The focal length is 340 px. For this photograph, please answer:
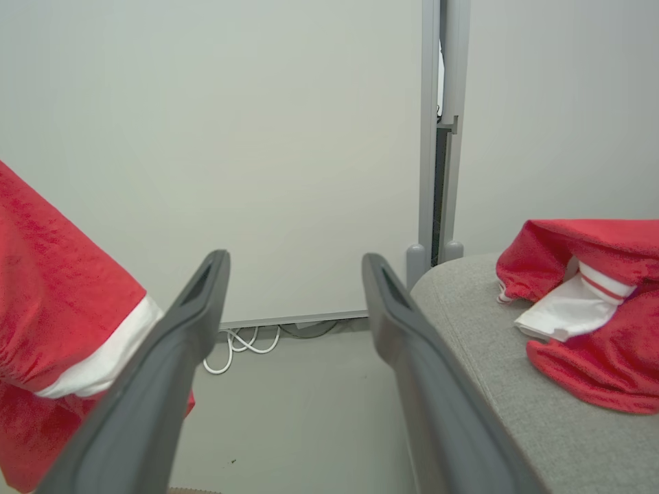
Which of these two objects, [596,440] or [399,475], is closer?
[596,440]

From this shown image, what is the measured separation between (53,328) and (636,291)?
369 millimetres

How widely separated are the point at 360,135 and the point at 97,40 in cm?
49.7

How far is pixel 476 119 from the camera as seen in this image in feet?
2.092

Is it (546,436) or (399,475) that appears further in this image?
(399,475)

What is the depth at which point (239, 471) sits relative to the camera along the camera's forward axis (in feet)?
1.854

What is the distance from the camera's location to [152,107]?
1.939 feet

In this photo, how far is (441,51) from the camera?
0.596 m

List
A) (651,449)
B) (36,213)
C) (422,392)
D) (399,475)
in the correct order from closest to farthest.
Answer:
(422,392) < (36,213) < (651,449) < (399,475)

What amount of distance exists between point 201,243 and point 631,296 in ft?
2.238

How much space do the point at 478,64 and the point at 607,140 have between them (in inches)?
11.66

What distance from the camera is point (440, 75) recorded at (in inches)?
24.15

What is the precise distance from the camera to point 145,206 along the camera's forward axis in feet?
2.205

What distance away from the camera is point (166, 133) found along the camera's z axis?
613mm

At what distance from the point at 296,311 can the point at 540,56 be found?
27.05 inches

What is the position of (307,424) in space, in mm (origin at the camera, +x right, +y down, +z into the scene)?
(-43, 341, 642)

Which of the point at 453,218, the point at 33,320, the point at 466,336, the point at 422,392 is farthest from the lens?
the point at 453,218

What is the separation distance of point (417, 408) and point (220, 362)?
0.823 meters

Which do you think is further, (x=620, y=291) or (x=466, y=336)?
(x=466, y=336)

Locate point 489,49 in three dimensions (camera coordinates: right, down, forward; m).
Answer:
(0.272, -0.336, 0.586)

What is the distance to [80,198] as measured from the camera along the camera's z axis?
65.5 centimetres

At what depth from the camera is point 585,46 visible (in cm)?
58.5

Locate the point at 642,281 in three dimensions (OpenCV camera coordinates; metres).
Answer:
(0.215, 0.024, 0.241)
